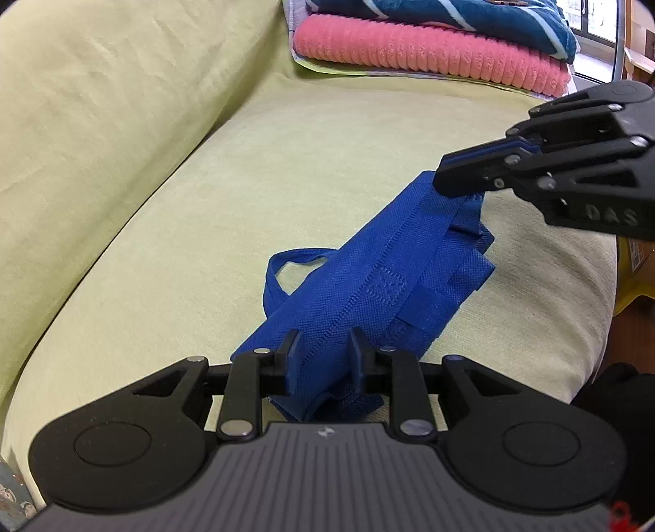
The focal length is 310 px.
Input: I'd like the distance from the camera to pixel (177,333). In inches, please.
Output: Around 9.0 in
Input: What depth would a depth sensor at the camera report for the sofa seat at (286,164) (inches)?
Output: Around 12.9 in
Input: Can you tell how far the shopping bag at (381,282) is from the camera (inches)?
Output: Around 6.3 in
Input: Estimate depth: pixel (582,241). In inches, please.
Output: Around 7.5 in
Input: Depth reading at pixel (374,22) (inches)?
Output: Around 15.7 in
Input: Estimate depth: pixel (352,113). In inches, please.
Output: Around 14.6 in
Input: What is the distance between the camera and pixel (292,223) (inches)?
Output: Around 10.5 in
